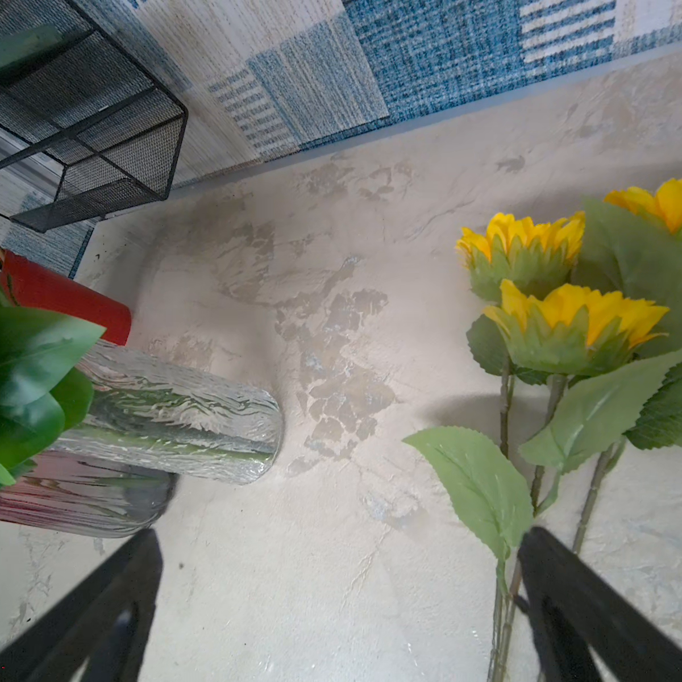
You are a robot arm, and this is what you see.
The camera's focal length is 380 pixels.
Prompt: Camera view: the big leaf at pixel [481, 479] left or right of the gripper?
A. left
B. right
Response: B.

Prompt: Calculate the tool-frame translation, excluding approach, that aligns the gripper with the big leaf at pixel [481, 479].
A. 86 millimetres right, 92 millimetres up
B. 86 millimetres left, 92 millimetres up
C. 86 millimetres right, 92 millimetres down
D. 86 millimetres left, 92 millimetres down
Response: C.

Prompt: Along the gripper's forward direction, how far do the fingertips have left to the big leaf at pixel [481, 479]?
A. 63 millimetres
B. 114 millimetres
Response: B.

